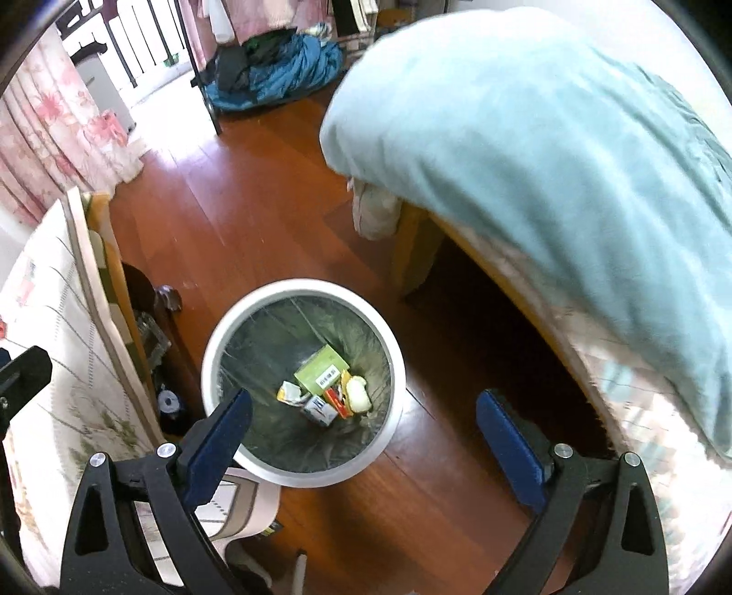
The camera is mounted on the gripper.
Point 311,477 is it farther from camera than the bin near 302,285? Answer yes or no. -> No
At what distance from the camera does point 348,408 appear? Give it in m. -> 0.475
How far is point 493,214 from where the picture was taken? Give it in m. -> 0.143
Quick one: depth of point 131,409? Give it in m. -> 0.235
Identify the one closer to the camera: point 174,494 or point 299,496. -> point 174,494
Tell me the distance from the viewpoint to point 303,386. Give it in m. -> 0.483
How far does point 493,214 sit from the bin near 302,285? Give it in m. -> 0.255
